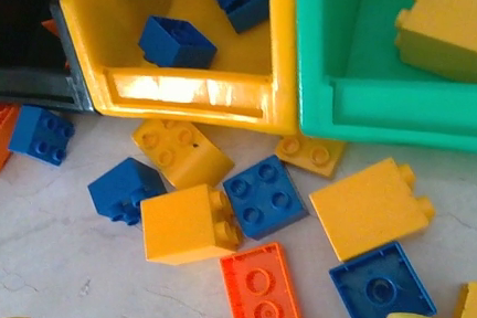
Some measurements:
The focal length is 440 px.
How wide does the blue brick at pixel (264, 195) measure?
Answer: 3 centimeters.
Which is closer to where the photo was taken from, the yellow brick at pixel (184, 223) or the green bin at pixel (428, 112)?
Answer: The green bin.
Please report the distance between the lens and the flat orange-red brick at pixel (268, 315).
Answer: 21 centimeters.
How far apart are the blue brick at pixel (264, 195) and the yellow-orange bin at pixel (184, 85) in real space, point to point?
Answer: 7 centimeters.
